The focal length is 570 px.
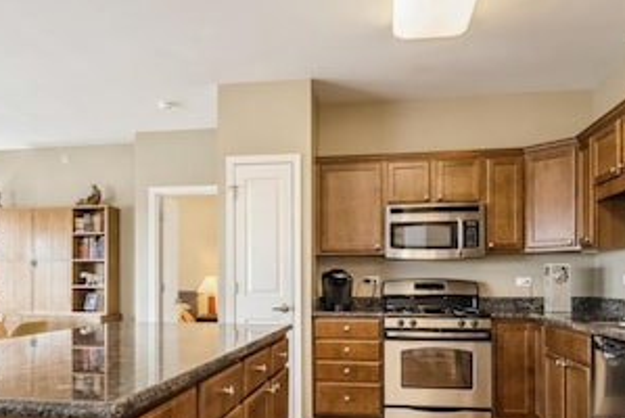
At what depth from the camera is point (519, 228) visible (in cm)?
461

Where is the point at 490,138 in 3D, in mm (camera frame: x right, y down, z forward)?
(1461, -538, 5025)

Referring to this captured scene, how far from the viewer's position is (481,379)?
413 centimetres

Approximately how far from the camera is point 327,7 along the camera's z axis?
3421 millimetres

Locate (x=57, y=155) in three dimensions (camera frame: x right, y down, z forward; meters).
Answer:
(-3.05, -0.59, 6.67)

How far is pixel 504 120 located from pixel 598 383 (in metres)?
2.72

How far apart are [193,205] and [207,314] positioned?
2.06 metres

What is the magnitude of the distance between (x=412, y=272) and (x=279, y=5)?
2.53 m

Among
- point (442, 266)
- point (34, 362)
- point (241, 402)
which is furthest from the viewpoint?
point (442, 266)

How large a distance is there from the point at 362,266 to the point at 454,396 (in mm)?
1362

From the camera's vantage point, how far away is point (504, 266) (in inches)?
192

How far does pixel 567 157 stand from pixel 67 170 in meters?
5.24

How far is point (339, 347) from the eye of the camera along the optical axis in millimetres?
4263

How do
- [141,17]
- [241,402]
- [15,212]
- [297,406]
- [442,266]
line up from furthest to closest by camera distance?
[15,212] > [442,266] > [297,406] > [141,17] > [241,402]

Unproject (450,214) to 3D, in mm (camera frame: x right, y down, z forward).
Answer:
(1072, 80, 4643)

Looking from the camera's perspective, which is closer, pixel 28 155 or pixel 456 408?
pixel 456 408

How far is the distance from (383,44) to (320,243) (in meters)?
1.61

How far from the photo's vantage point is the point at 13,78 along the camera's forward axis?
4449 millimetres

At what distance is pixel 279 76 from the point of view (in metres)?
4.47

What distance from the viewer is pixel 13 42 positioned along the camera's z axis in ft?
12.5

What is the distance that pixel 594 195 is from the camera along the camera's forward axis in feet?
13.6

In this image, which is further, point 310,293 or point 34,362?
point 310,293
